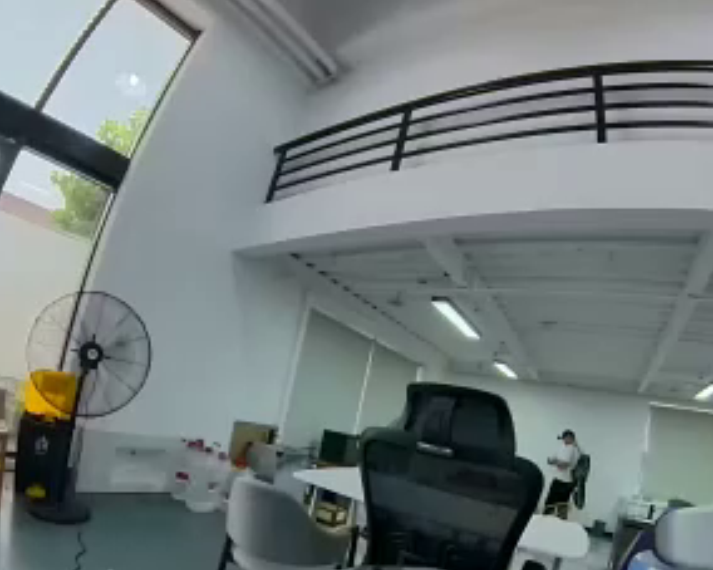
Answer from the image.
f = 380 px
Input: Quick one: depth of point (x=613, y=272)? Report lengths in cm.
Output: 297.0cm
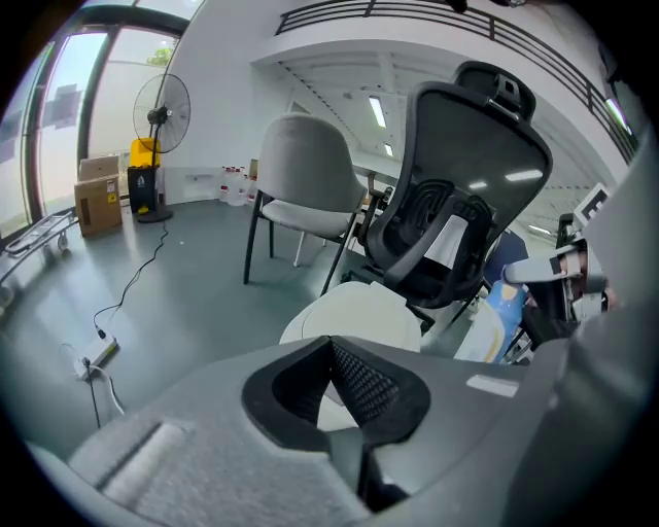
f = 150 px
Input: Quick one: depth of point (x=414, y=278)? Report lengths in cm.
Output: 48.9cm
